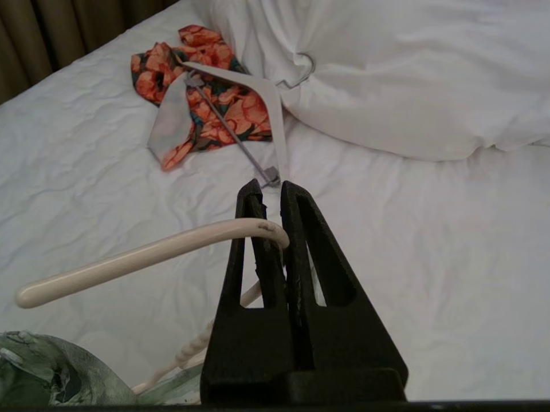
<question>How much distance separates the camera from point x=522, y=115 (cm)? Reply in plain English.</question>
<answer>About 73.0 centimeters.</answer>
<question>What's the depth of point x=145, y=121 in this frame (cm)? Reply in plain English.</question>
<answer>About 79.0 centimeters from the camera.</answer>
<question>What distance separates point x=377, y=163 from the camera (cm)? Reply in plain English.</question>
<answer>Looks like 78.8 centimeters.</answer>
